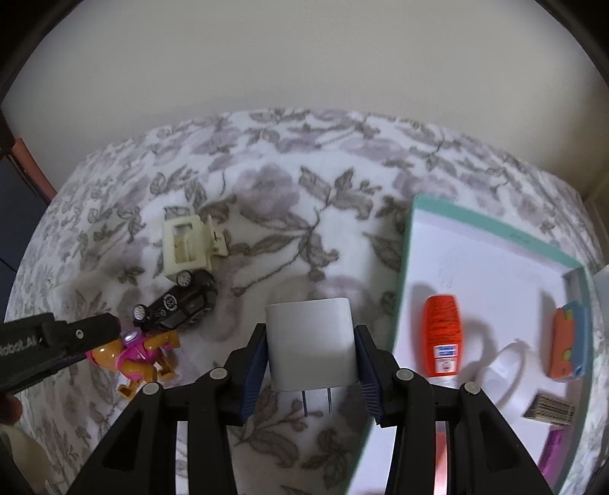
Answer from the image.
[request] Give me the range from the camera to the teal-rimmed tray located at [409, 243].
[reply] 14.1 centimeters
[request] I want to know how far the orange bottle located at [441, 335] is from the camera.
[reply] 12.1 centimeters
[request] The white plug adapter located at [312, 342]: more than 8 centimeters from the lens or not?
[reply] yes
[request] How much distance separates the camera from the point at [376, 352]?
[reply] 9.1 centimeters
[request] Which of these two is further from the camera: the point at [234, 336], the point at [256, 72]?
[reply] the point at [256, 72]
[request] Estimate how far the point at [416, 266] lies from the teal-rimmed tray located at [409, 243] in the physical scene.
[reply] 3.1 centimeters
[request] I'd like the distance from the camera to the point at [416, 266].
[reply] 16.3 centimeters
